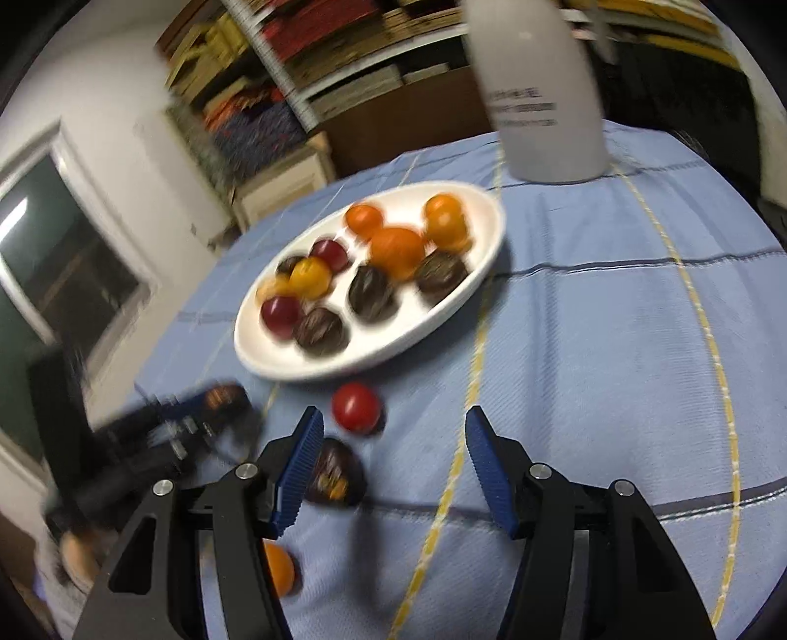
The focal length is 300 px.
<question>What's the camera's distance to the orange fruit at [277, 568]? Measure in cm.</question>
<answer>11.1 centimeters</answer>
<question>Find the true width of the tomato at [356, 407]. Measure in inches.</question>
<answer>1.2 inches</answer>
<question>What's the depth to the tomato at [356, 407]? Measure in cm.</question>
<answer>15.9 centimeters</answer>
